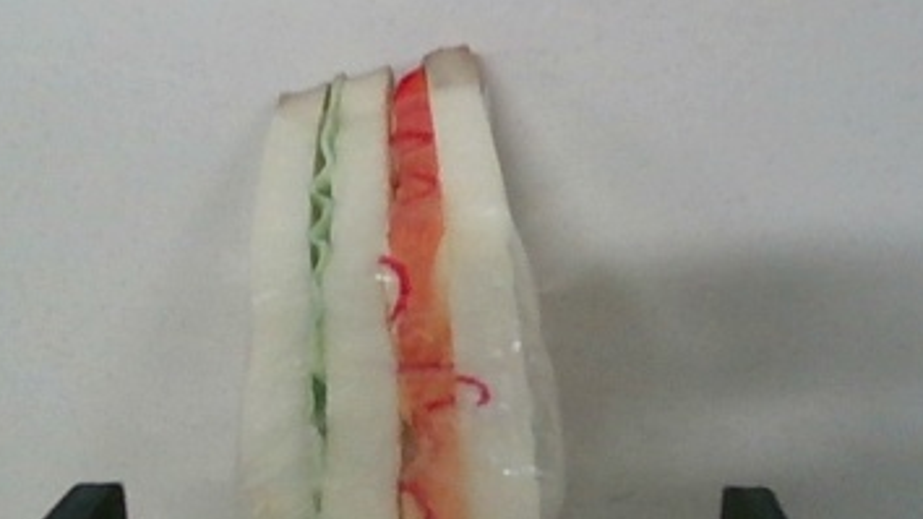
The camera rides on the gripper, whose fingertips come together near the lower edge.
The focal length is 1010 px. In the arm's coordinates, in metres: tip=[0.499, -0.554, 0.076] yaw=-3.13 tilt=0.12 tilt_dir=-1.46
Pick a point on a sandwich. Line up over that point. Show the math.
Sandwich: pixel (400, 429)
Going straight down, the gripper lands at: (432, 501)
Error right in the picture ≈ -0.005 m
Error up in the picture ≈ 0.012 m
Picture right, in the arm's axes = (cos(yaw), sin(yaw)) = (cos(-3.13), sin(-3.13)) = (-1.000, -0.012)
Picture up, in the arm's axes = (-sin(yaw), cos(yaw)) = (0.012, -1.000)
Move = error right × picture right + error up × picture up = -0.005 × (-1.000, -0.012) + 0.012 × (0.012, -1.000) = (0.005, -0.012) m
Target = tip + move = (0.499, -0.554) + (0.005, -0.012) = (0.504, -0.566) m
Distance to move = √(0.005² + (-0.012)²) = 0.013 m
Lined up to begin with (within 0.02 m)? 0.013 < 0.02, so yes
